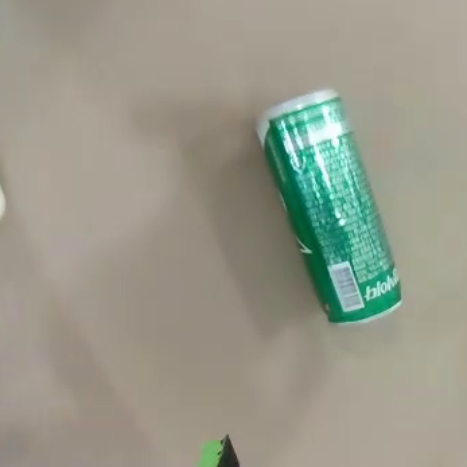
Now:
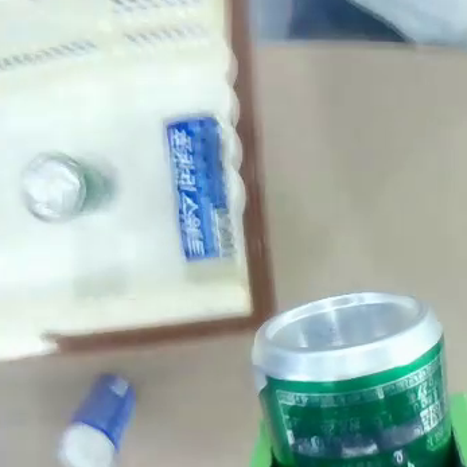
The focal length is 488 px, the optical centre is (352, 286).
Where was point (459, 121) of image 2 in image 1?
out of view
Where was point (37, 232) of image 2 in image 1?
out of view
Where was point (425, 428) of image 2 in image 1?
moved
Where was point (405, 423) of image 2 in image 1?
moved
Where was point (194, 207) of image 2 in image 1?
out of view
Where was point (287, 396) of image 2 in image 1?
moved
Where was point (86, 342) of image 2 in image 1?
out of view
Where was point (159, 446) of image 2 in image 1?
out of view
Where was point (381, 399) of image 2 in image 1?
moved
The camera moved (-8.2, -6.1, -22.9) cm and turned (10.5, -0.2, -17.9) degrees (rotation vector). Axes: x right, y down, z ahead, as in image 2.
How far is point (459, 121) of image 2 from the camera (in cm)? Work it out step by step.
Same point in image 1: out of view, so can't triangulate
Depth ≈ 53.1 cm
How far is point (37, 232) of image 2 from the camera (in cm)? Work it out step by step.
Same point in image 1: out of view, so can't triangulate
Depth ≈ 42.0 cm
